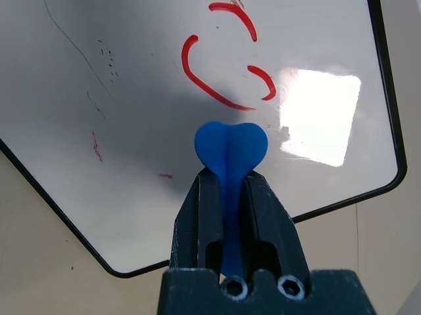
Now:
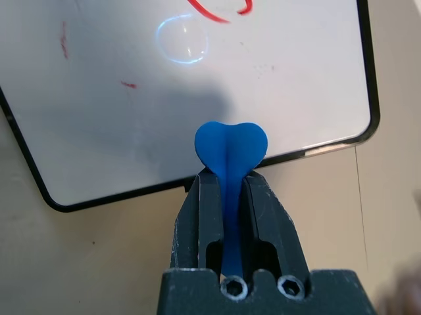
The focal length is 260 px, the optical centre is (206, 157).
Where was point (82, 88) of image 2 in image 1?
[92, 141]
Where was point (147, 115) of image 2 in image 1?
[152, 169]
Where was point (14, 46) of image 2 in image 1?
[31, 100]
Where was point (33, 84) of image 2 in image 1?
[47, 135]
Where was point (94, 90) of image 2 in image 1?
[103, 143]
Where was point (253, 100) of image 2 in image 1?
hidden
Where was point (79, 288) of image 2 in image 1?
out of view
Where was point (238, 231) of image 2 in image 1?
on the gripper
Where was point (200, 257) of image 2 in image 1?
on the gripper
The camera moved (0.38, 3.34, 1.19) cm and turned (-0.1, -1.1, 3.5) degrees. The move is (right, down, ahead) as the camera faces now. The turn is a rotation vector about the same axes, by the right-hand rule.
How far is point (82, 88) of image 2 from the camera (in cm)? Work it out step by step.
In image 1: (92, 141)
Lens distortion: small
Corrected for the turn = (92, 141) rotated by (0.1, 1.1, -3.5) degrees = (97, 147)
Disparity in y = 147 - 88 = 59 px
Pixels from centre = 147 - 157 = -10 px
Depth = (focal length × move down - pixels from centre × move ahead) / disparity = (260 × 3.34 - (-10) × 1.19) / 59 = (868.4 - (-11.9)) / 59 = 880.3 / 59 = 14.9 cm
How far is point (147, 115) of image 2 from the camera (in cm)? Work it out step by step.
In image 1: (152, 169)
Lens distortion: small
Corrected for the turn = (152, 169) rotated by (0.1, 1.1, -3.5) degrees = (158, 172)
Disparity in y = 172 - 115 = 57 px
Pixels from centre = 172 - 157 = 15 px
Depth = (focal length × move down - pixels from centre × move ahead) / disparity = (260 × 3.34 - 15 × 1.19) / 57 = (868.4 - 17.85) / 57 = 850.55 / 57 = 14.9 cm
